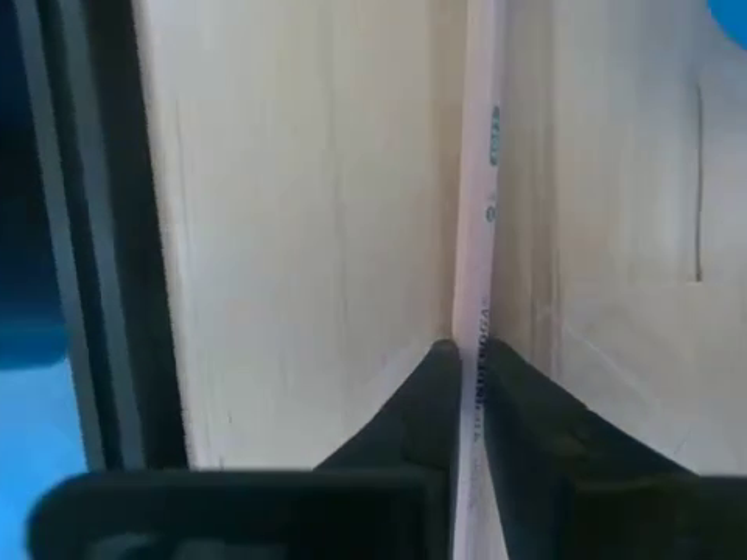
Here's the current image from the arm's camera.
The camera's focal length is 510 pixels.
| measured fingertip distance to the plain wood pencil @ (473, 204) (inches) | 1.5 |
